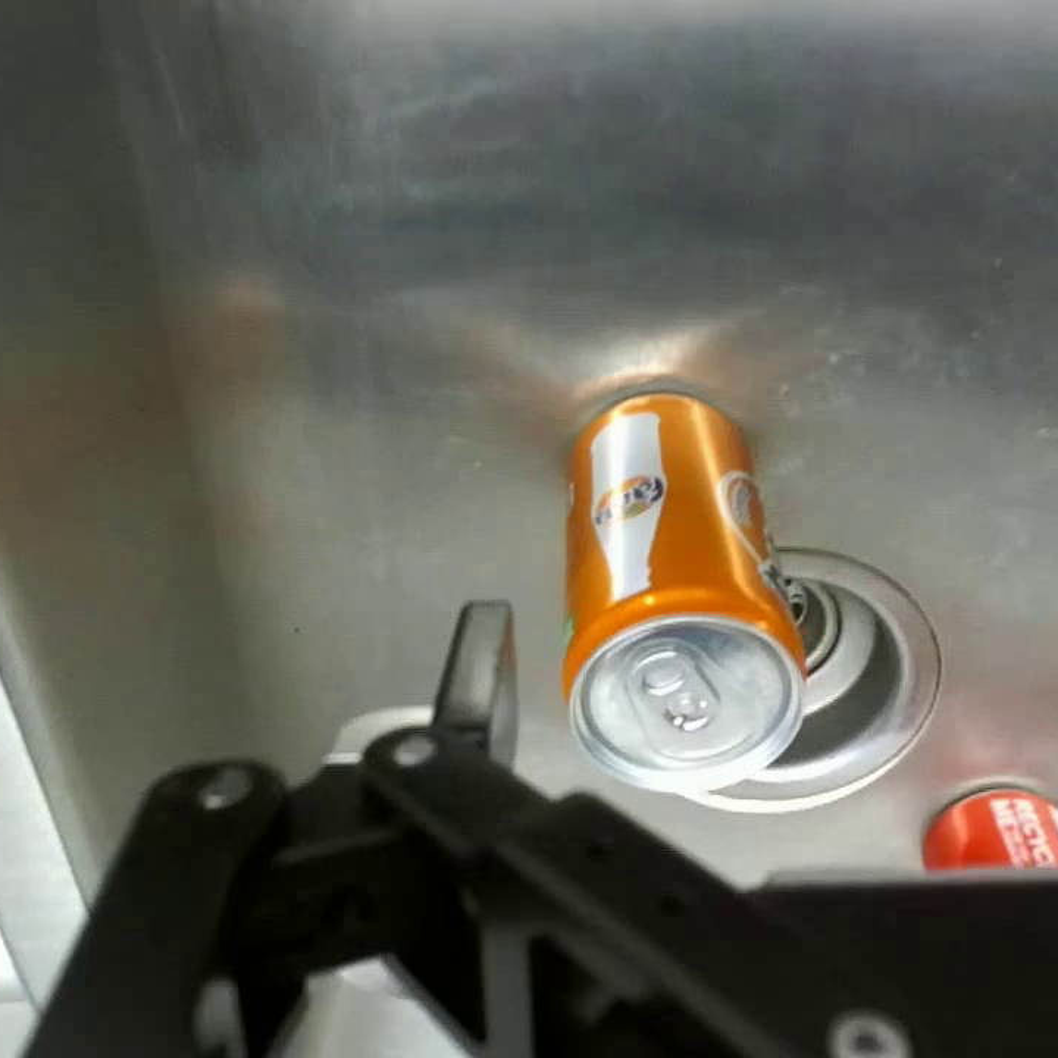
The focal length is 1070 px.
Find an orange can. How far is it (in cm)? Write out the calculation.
Location: (675, 566)
Edges: (567, 590), (789, 598)
Size in pixels = sqrt((789 - 567)^2 + (598 - 590)^2) = 222 px
Actual size: about 5.4 cm
Depth = focal length * actual size / size in pixels = 1070 * 5.4 / 222 = 26.0 cm
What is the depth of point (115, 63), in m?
0.240
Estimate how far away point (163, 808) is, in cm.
10.4
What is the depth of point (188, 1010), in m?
0.079
